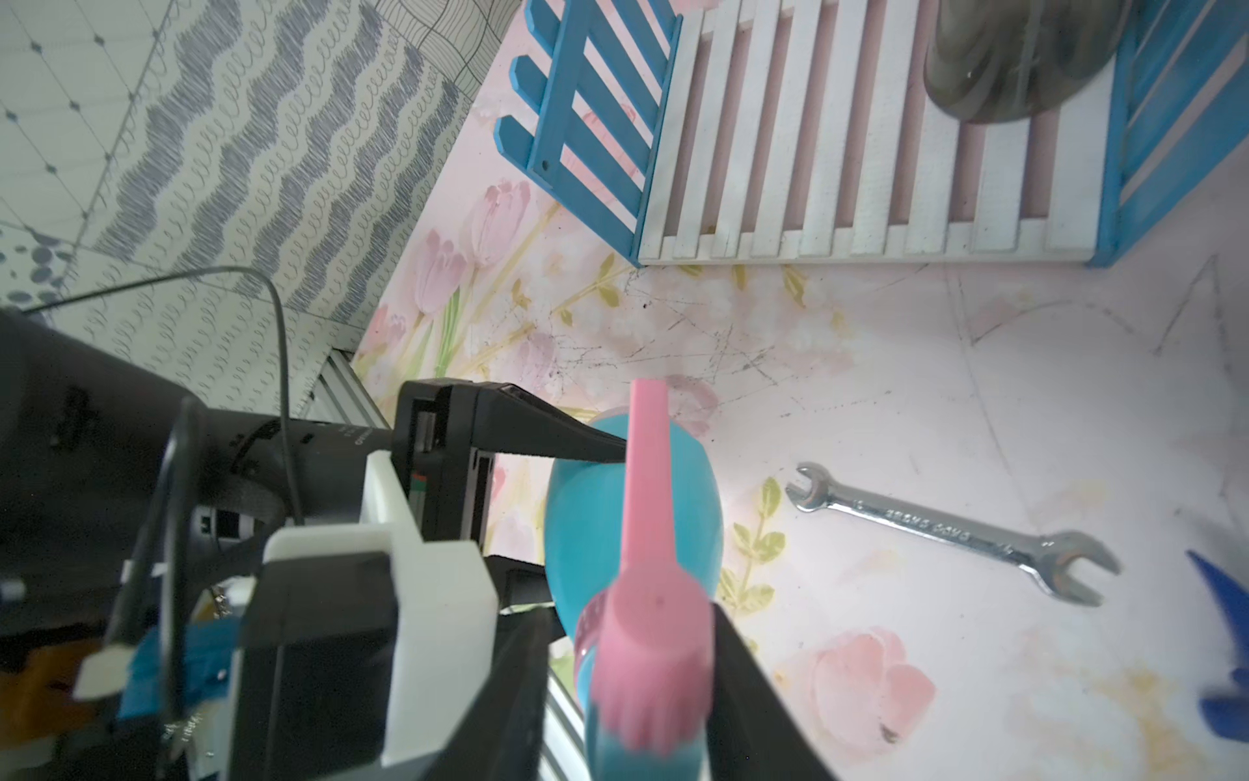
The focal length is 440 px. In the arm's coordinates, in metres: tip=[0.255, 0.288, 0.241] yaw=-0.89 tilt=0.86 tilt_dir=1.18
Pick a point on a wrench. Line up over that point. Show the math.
Wrench: pixel (1043, 554)
Spot straight below the gripper: (793, 551)
Gap right in the image: about 0.123 m
Gap up in the image: about 0.004 m
Image right, in the arm's axes = (cos(yaw), sin(yaw)) = (cos(-0.89), sin(-0.89)) = (0.629, -0.777)
Image up, in the arm's axes = (-sin(yaw), cos(yaw)) = (0.777, 0.629)
Move = gap right * image right + gap up * image up = 0.123 * (0.629, -0.777) + 0.004 * (0.777, 0.629) = (0.080, -0.093) m
New position = tip + move = (0.255, 0.288) + (0.080, -0.093) = (0.335, 0.195) m
Length of the move = sqrt(0.080^2 + (-0.093)^2) = 0.123 m
Lined up already (within 0.02 m)? 0.123 >= 0.02, so no
